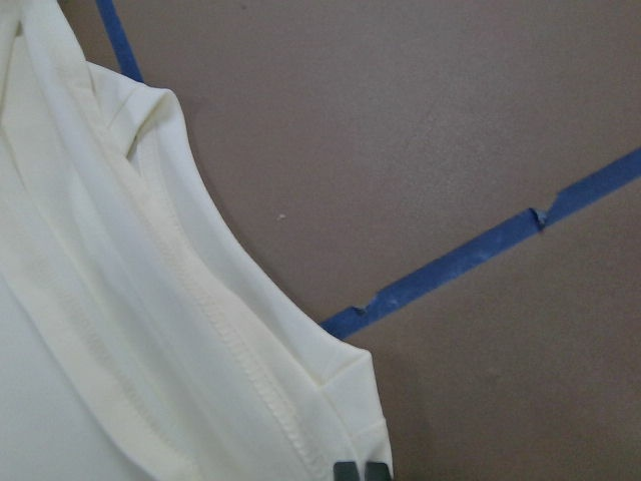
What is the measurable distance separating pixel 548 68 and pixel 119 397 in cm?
22.8

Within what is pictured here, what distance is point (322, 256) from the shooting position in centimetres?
19.4

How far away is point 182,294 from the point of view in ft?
0.621

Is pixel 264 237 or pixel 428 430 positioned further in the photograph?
pixel 264 237

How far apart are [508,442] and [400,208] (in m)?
0.094

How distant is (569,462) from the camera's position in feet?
0.475

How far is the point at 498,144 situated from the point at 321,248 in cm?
8.5

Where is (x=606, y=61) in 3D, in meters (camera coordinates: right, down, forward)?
(0.120, -0.075, 0.194)

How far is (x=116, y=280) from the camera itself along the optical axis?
0.676ft

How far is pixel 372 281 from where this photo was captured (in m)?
0.184

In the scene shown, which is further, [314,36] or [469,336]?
[314,36]

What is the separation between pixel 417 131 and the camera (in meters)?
0.205

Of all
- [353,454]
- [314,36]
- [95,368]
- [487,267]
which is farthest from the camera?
[314,36]

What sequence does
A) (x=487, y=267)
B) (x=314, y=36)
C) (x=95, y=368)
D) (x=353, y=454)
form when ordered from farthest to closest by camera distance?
(x=314, y=36), (x=95, y=368), (x=487, y=267), (x=353, y=454)

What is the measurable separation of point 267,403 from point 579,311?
11.4cm

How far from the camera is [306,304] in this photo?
0.188 meters

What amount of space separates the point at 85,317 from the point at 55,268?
0.034 meters

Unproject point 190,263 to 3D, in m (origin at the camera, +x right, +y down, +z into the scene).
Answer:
(-0.057, 0.010, 0.200)

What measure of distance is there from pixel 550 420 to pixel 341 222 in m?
0.105

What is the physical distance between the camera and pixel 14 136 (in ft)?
0.871

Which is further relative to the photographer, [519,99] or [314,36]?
[314,36]

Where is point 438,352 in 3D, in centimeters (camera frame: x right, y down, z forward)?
(4.2, 4.1, 16.6)

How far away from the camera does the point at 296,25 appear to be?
24.6 cm
